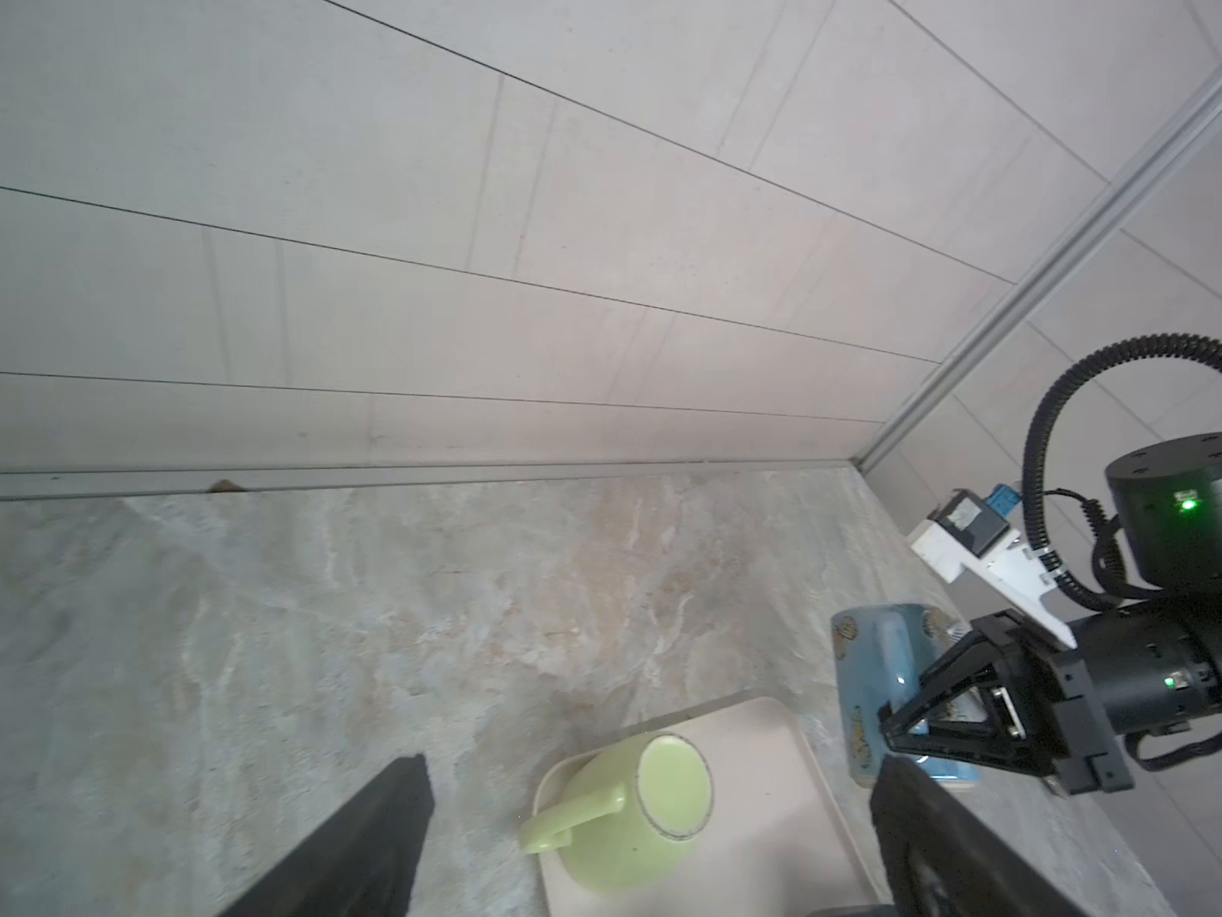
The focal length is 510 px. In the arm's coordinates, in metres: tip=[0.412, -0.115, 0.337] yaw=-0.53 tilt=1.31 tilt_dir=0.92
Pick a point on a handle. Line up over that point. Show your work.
Handle: pixel (546, 832)
Where the gripper would land: below the image
Error right in the image ≈ 0.055 m
Error up in the image ≈ 0.065 m
Image right, in the arm's axes = (cos(yaw), sin(yaw)) = (cos(-0.53), sin(-0.53)) = (0.863, -0.506)
Image up, in the arm's axes = (-sin(yaw), cos(yaw)) = (0.506, 0.863)
Move = error right × image right + error up × image up = 0.055 × (0.863, -0.506) + 0.065 × (0.506, 0.863) = (0.080, 0.028) m
Goal = tip + move = (0.412, -0.115) + (0.080, 0.028) = (0.492, -0.087) m
Distance to move = √(0.080² + 0.028²) = 0.085 m
Lined up before the move (within 0.02 m)? 0.085 ≥ 0.02, so no
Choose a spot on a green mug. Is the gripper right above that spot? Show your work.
Green mug: pixel (622, 829)
Where the gripper would land: below the image
Error right in the image ≈ 0.092 m
Error up in the image ≈ 0.061 m
Image right, in the arm's axes = (cos(yaw), sin(yaw)) = (cos(-0.53), sin(-0.53)) = (0.863, -0.506)
Image up, in the arm's axes = (-sin(yaw), cos(yaw)) = (0.506, 0.863)
Move = error right × image right + error up × image up = 0.092 × (0.863, -0.506) + 0.061 × (0.506, 0.863) = (0.110, 0.006) m
Goal = tip + move = (0.412, -0.115) + (0.110, 0.006) = (0.522, -0.109) m
Distance to move = √(0.110² + 0.006²) = 0.110 m
Lined up (within 0.02 m)? 0.110 ≥ 0.02, so no
